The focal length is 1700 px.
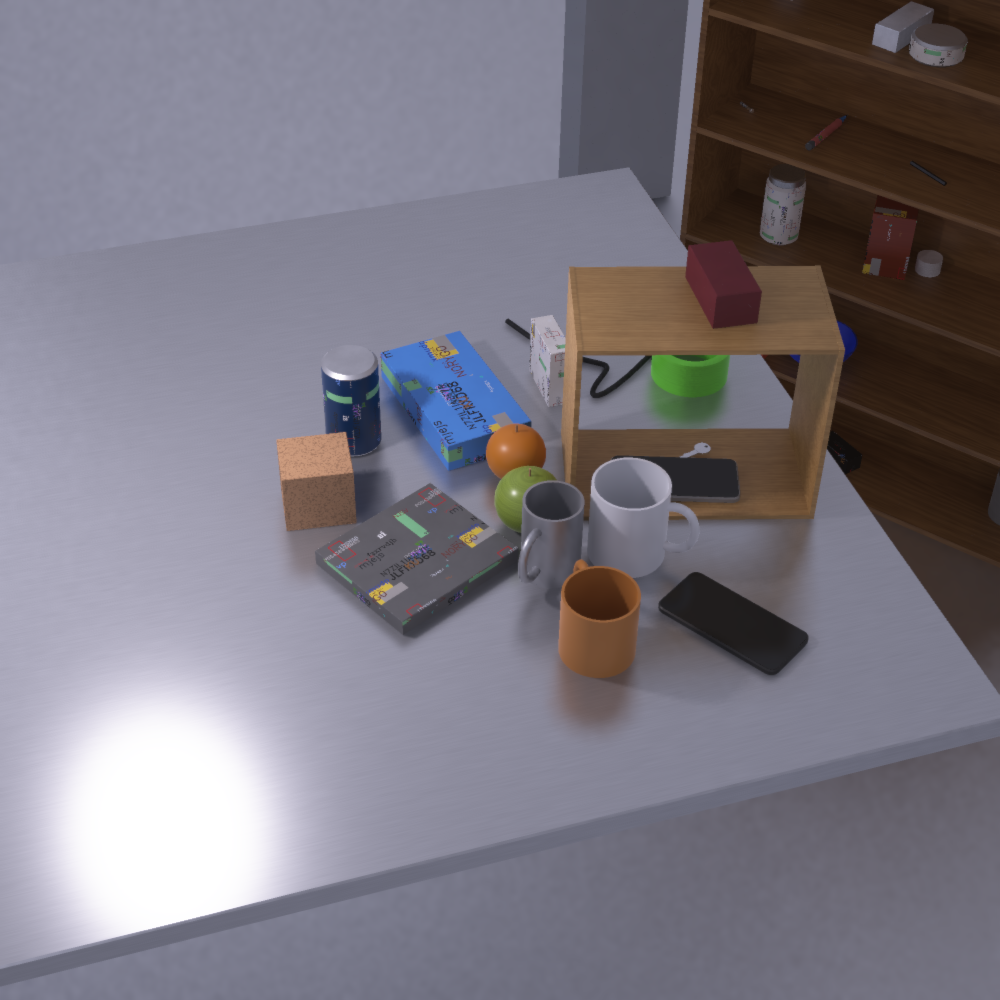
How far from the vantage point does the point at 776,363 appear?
3.128 meters

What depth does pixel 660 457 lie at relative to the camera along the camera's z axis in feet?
6.569

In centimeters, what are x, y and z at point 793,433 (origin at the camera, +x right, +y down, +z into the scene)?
(35.1, -8.0, 203.0)

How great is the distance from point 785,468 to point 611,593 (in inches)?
13.33

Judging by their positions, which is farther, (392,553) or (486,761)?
(392,553)

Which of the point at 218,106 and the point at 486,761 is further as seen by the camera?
the point at 218,106

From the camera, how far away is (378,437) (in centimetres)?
201.9

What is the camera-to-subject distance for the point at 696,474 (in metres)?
1.980

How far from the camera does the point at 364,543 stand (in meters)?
1.876

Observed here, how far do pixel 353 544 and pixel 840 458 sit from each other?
5.167 feet

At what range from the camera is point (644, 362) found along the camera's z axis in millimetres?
2155

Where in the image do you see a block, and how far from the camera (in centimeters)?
[723, 284], 179.6 centimeters

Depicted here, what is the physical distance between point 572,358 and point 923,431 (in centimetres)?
132.1

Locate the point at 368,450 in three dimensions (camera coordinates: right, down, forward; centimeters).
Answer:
(-15.6, -5.9, 201.4)

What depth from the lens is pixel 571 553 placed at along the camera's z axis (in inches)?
72.08

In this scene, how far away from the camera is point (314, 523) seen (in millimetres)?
1919

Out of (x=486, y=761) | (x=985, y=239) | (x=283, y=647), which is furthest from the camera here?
(x=985, y=239)

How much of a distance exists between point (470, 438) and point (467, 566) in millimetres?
197
